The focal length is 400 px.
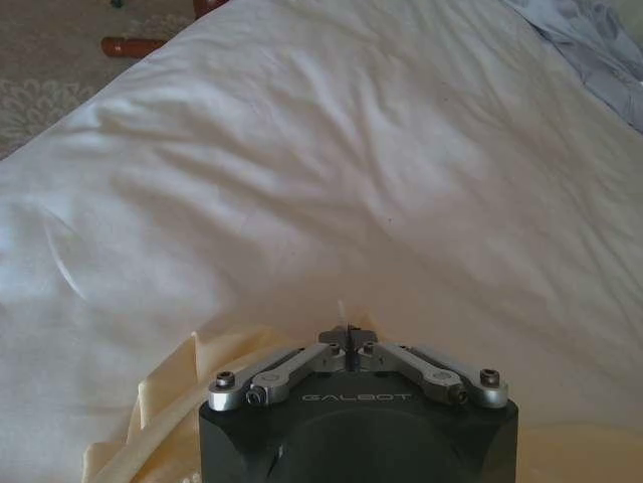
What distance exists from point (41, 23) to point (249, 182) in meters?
1.339

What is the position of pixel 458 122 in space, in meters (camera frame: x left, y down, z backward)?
(-0.154, -0.142, -0.451)

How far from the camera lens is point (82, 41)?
1204 millimetres

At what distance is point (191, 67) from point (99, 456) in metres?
0.310

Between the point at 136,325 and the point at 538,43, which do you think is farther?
the point at 538,43

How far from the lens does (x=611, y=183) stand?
54.7 cm

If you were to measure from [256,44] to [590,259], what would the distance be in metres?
0.414

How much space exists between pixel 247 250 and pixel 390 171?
0.599 ft

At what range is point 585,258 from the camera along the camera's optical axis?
1.368 ft

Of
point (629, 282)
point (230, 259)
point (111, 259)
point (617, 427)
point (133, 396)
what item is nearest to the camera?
point (133, 396)

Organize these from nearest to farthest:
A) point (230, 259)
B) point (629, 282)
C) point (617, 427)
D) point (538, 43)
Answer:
point (230, 259) < point (617, 427) < point (629, 282) < point (538, 43)

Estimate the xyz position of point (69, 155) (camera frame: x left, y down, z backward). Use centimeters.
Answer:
(16.8, -6.0, -26.0)

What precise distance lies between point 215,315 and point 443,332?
0.168 m

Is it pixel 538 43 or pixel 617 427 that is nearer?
pixel 617 427

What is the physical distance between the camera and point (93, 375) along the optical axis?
189 mm

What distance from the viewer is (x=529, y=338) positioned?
0.332m

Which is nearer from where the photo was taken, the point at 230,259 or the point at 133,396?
the point at 133,396

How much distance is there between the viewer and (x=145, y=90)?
12.78 inches

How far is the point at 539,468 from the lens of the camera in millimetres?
253

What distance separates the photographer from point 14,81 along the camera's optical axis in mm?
1033

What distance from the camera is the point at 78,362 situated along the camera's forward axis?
7.49 inches

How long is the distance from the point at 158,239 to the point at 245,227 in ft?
0.190

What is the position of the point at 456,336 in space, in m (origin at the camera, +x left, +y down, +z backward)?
(-0.100, 0.068, -0.298)
